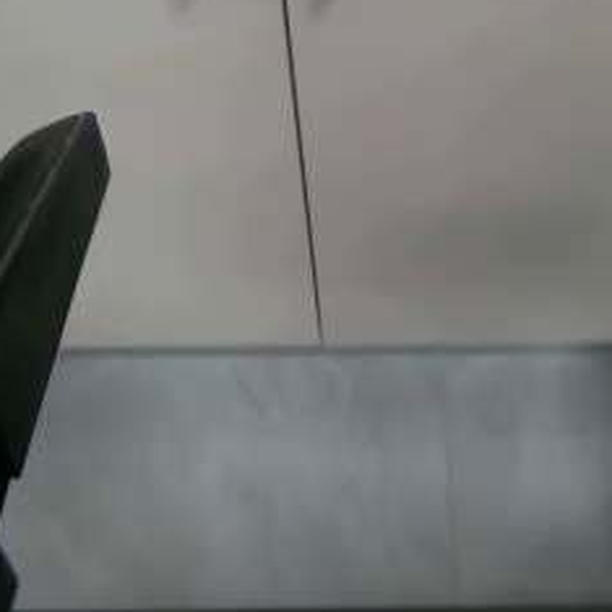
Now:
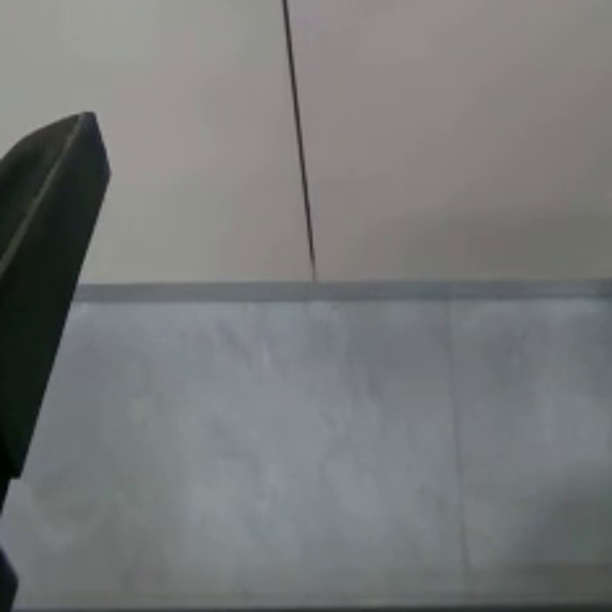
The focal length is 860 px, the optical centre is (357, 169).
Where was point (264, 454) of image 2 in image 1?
[275, 499]
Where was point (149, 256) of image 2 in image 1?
[166, 316]
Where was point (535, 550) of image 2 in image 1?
[519, 589]
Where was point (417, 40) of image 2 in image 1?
[415, 156]
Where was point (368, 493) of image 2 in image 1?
[370, 535]
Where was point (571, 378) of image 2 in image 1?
[555, 428]
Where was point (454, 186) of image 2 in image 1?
[448, 269]
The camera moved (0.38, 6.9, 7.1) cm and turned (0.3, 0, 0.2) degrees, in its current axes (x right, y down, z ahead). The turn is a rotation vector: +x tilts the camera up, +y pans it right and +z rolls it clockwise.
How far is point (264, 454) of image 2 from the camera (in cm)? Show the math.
In image 1: (275, 499)
Lens distortion: small
Without the rotation = (275, 499) rotated by (-0.3, 0, -0.2) degrees = (276, 504)
Parallax in y = 504 - 454 = 50 px
Pixels from centre = 504 - 169 = 335 px
Depth = (focal length × move down - pixels from centre × move ahead) / parallax = (860 × 6.9 - 335 × 7.1) / 50 = (5934 - 2378.5) / 50 = 3555.5 / 50 = 71.1 cm
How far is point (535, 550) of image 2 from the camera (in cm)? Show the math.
In image 1: (519, 589)
Lens distortion: small
Without the rotation = (519, 589) rotated by (-0.3, 0, -0.2) degrees = (521, 594)
Parallax in y = 594 - 550 = 44 px
Pixels from centre = 594 - 169 = 425 px
Depth = (focal length × move down - pixels from centre × move ahead) / parallax = (860 × 6.9 - 425 × 7.1) / 44 = (5934 - 3017.5) / 44 = 2916.5 / 44 = 66.3 cm
